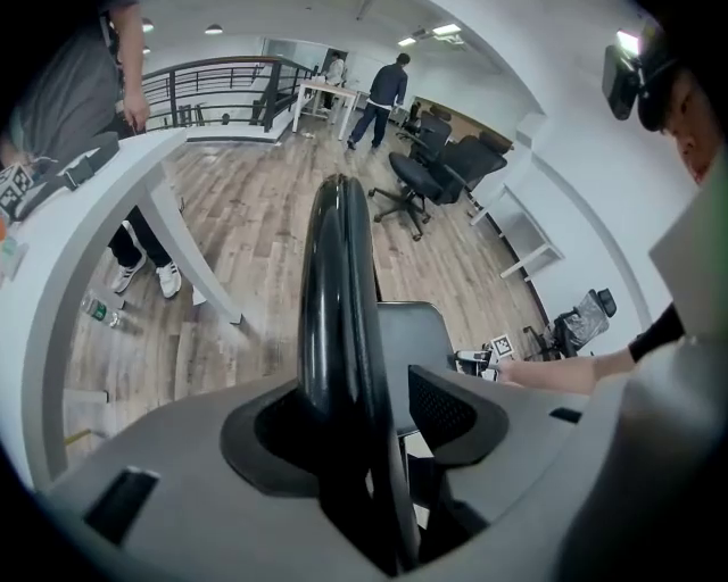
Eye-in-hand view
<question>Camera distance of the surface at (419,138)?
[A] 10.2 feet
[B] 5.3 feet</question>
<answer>B</answer>
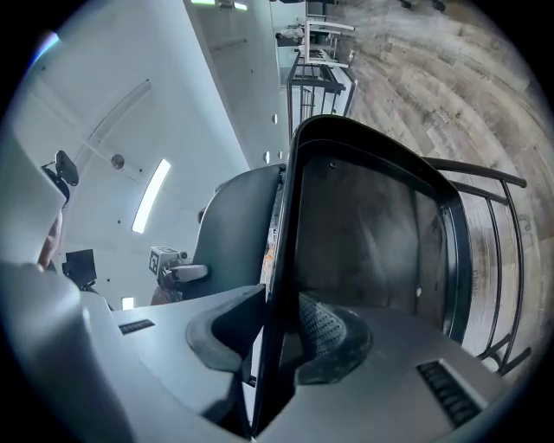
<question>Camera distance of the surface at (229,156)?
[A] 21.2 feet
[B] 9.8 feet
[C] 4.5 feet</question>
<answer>B</answer>
